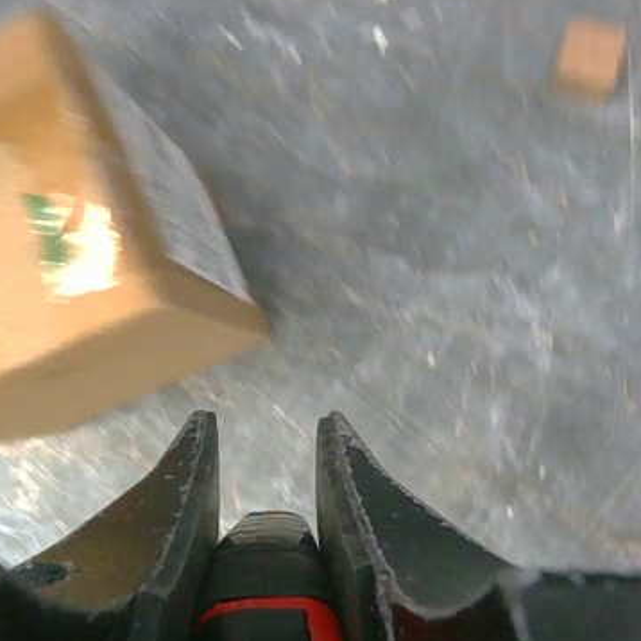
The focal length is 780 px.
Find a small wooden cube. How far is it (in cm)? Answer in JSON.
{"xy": [593, 51], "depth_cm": 33.8}
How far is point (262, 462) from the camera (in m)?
0.383
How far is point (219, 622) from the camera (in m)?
0.086
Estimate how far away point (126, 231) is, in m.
0.211
